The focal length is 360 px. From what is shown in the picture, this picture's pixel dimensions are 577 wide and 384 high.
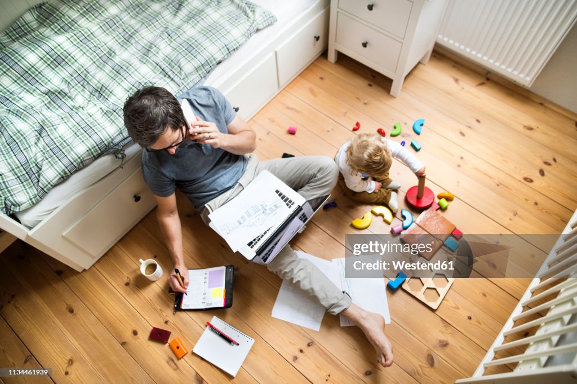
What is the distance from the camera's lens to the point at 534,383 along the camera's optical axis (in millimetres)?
911

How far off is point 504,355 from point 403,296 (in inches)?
16.1

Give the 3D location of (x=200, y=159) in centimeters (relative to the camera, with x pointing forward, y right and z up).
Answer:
(139, -34, 12)

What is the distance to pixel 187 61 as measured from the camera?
1.51 m

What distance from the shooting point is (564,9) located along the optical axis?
1.53m

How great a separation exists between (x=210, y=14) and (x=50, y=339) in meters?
1.55

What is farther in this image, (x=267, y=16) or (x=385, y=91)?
(x=385, y=91)

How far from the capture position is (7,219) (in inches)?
45.6

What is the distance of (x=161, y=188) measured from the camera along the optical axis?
1.34 metres

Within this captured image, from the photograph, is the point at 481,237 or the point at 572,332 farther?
the point at 481,237

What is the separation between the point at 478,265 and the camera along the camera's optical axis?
155 cm

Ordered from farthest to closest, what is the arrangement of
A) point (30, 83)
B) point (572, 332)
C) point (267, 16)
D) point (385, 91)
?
point (385, 91) > point (267, 16) > point (30, 83) > point (572, 332)

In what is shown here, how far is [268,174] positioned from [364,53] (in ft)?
3.17

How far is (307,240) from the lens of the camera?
5.36ft

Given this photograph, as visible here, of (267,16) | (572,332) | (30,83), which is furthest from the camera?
(267,16)

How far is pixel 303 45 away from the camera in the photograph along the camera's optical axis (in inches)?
78.7

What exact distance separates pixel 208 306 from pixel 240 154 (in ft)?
2.11

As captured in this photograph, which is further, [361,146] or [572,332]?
[361,146]

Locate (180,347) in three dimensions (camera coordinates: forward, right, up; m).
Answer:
(1.43, -0.43, -0.62)

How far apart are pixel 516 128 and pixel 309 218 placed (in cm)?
125

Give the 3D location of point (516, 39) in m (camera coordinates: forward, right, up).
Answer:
(1.74, 1.10, 0.74)

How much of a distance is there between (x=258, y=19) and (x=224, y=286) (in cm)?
121

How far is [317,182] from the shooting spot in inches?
59.6
